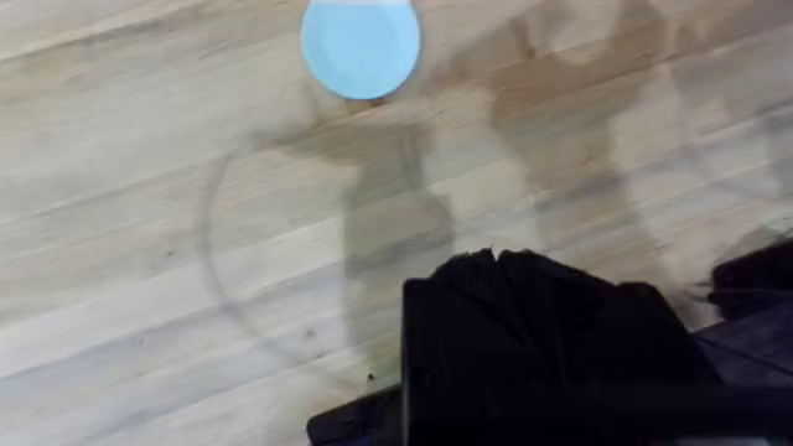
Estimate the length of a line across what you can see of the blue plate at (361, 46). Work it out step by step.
True size ≈ 11.3 cm
Opposite edges: (303, 48), (419, 53)
Size in the image = √((419 - 303)² + (53 - 48)²) = 116 px
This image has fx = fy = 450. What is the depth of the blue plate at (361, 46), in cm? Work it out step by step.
Distance from the camera = focal length · true size / size in the image = 450 · 11.3 / 116 = 43.8 cm
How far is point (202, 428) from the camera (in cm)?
47.1
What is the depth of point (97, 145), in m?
0.427
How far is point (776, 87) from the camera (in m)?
0.508
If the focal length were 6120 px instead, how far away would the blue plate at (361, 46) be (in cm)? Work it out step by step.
Distance from the camera = focal length · true size / size in the image = 6120 · 11.3 / 116 = 596.2 cm
